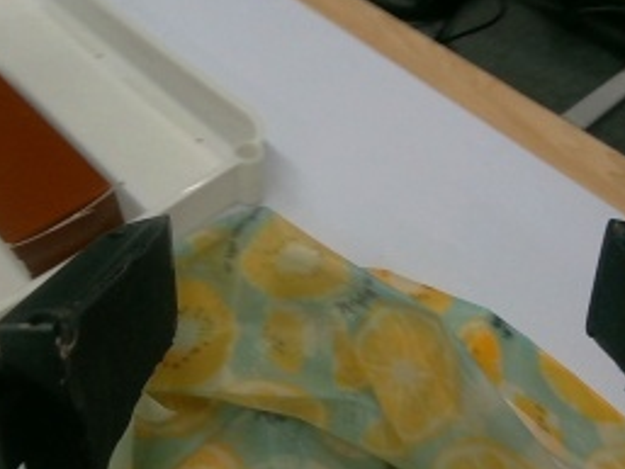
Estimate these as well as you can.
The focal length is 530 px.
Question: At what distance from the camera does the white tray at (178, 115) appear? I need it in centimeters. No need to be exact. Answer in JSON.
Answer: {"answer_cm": 35}

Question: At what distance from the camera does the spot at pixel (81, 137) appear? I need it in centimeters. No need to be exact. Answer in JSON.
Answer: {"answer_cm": 33}

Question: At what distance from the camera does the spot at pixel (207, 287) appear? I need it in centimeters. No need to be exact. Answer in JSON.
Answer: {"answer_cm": 23}

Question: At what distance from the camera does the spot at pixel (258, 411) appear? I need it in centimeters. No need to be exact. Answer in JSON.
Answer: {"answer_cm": 23}

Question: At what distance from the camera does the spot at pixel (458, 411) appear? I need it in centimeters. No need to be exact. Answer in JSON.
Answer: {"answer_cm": 18}

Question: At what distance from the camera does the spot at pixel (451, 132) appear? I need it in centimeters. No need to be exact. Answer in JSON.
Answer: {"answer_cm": 36}

